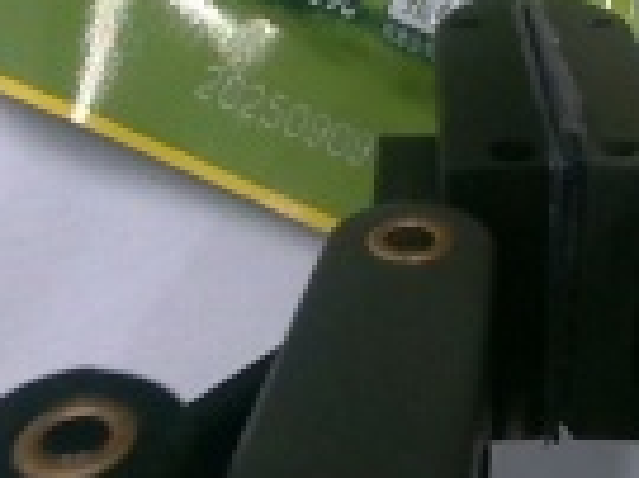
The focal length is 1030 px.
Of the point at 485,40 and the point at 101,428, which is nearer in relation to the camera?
the point at 101,428

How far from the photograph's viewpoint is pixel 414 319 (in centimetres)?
6.7

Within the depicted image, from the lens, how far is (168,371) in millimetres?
111

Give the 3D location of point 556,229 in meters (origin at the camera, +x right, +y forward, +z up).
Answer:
(0.018, 0.078, 0.001)

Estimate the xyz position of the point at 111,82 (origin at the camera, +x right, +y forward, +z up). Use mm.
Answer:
(-23, 119, 18)

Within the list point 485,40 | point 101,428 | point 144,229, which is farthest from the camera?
point 144,229

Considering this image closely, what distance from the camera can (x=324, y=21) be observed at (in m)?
0.113

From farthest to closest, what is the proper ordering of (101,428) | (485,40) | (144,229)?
(144,229) → (485,40) → (101,428)

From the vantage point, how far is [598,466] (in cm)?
10.4

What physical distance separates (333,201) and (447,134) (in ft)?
0.106

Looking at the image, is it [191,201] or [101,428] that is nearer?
[101,428]

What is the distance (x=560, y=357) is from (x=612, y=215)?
1.2cm

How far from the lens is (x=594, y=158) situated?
0.076 metres

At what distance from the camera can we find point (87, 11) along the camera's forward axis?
0.393 feet

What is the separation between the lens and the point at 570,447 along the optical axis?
10.4 centimetres

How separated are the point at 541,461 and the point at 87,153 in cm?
6.0

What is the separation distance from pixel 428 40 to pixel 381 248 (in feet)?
0.126

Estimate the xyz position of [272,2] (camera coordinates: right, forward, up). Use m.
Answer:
(-0.005, 0.114, 0.026)

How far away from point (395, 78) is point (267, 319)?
1.14 inches

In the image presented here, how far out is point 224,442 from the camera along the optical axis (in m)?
0.067

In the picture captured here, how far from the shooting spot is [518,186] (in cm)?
7.8
